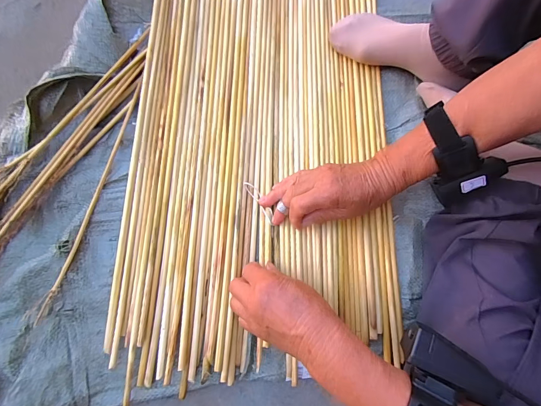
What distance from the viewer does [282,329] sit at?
0.287m

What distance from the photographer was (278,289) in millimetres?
297

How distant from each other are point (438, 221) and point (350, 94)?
0.668 ft

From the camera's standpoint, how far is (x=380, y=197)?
34.5cm

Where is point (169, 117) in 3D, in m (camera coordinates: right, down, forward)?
(-0.129, -0.110, 0.399)

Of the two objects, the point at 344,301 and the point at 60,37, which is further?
the point at 60,37

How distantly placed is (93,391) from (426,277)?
15.78 inches

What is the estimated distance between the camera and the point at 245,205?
0.390 metres

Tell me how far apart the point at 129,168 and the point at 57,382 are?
0.245m

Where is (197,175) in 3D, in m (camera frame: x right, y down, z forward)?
(-0.091, -0.034, 0.386)

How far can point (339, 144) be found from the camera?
1.353ft

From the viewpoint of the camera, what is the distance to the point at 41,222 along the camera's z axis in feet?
1.256

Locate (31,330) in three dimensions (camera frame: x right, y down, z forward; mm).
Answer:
(-266, 142, 348)

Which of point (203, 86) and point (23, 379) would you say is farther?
point (203, 86)

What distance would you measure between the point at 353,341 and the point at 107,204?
0.317 metres

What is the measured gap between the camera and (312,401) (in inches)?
13.97

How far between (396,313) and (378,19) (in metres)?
0.385

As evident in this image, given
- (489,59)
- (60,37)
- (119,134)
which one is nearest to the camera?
(489,59)

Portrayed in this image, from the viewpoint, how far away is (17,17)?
45.8 centimetres

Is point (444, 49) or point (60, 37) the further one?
point (60, 37)

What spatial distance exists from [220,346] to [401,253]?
0.782 feet

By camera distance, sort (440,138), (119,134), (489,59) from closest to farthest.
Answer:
1. (440,138)
2. (489,59)
3. (119,134)

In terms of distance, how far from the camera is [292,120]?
1.381ft
